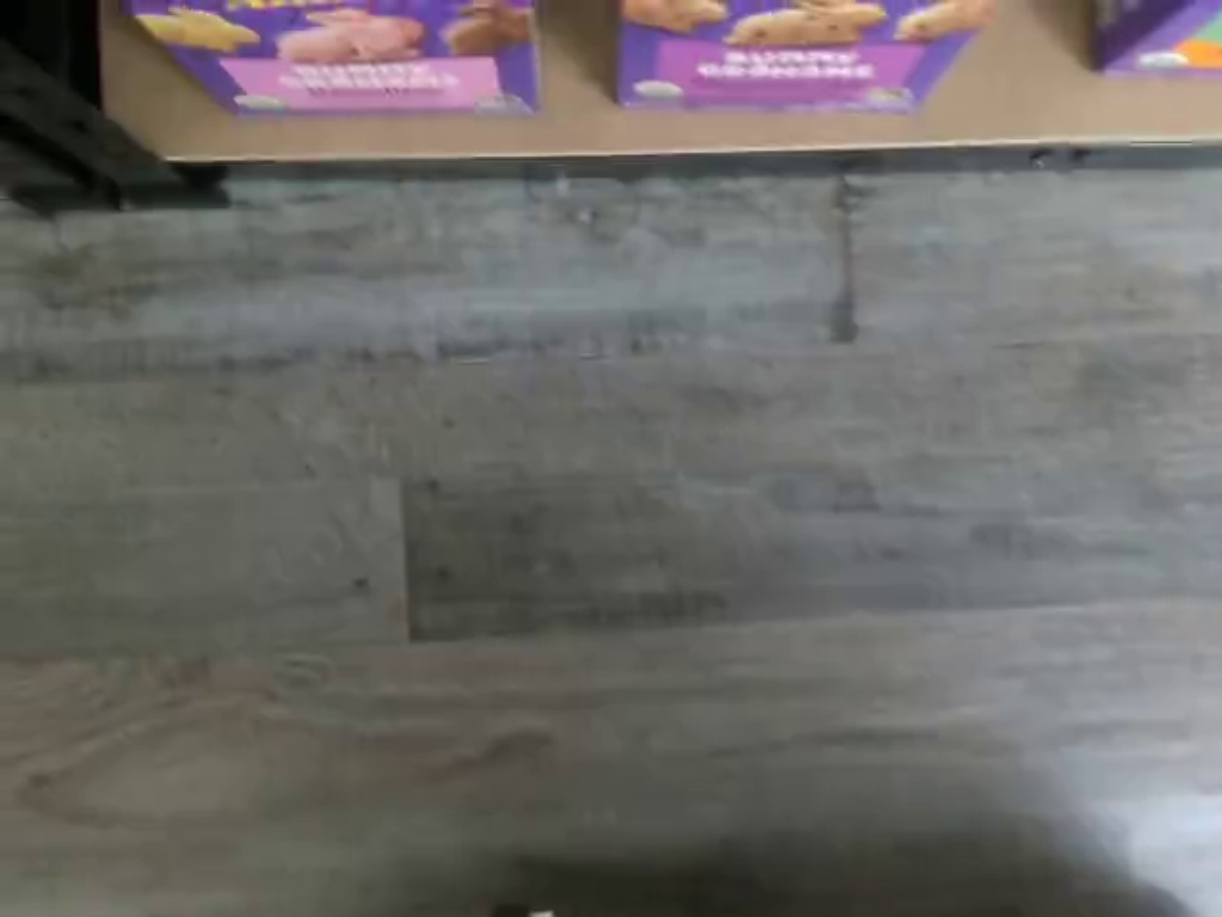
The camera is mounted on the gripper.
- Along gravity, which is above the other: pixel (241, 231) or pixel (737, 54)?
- pixel (737, 54)
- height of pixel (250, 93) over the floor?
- 11.6 cm
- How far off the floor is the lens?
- 59.8 cm
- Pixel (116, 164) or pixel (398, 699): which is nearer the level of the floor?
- pixel (398, 699)
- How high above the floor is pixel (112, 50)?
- 7.7 cm
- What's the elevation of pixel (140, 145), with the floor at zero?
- 9.5 cm
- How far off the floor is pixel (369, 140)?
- 7.2 cm
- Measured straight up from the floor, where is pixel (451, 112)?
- 8.2 cm
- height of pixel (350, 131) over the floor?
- 7.4 cm
